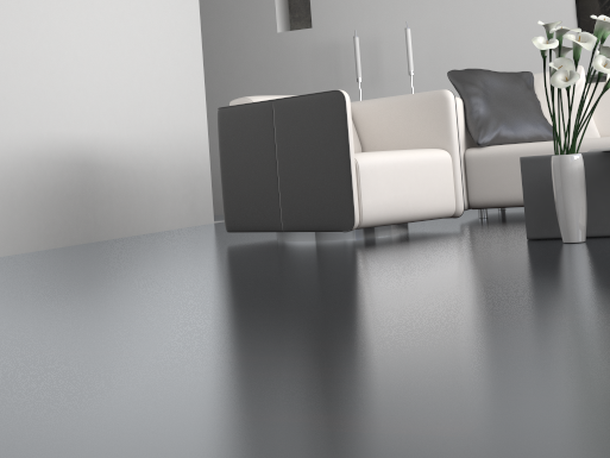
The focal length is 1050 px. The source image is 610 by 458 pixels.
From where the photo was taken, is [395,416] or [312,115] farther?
[312,115]

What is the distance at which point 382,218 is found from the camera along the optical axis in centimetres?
462

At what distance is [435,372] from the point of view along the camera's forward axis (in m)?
1.64

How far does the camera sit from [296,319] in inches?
91.0

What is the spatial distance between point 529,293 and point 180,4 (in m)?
5.02

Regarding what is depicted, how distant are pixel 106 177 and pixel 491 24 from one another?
134 inches

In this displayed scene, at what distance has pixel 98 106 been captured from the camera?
6041 millimetres

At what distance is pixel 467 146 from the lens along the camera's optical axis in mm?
5724

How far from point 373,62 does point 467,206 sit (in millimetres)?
2934

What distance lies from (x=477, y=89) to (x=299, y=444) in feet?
15.2

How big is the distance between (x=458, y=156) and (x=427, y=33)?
337 centimetres

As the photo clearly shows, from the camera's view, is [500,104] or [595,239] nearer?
[595,239]

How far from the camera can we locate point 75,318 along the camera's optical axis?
2.58 metres

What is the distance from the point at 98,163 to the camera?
19.8ft

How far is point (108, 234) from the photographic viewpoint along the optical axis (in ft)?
20.1

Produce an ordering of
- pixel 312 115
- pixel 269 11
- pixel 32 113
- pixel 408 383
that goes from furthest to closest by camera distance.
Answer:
pixel 269 11, pixel 32 113, pixel 312 115, pixel 408 383

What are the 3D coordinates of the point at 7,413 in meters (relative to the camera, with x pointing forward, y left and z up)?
(1.53, 0.43, -0.27)

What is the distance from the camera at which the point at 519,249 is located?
12.1 feet

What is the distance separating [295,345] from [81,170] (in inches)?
162

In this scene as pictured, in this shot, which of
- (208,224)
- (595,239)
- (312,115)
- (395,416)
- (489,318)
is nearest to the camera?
(395,416)

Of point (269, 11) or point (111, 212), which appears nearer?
point (111, 212)

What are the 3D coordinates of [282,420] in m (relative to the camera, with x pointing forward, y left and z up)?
(1.39, 0.03, -0.25)

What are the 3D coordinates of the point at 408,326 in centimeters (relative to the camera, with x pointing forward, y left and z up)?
(211, -20, -19)
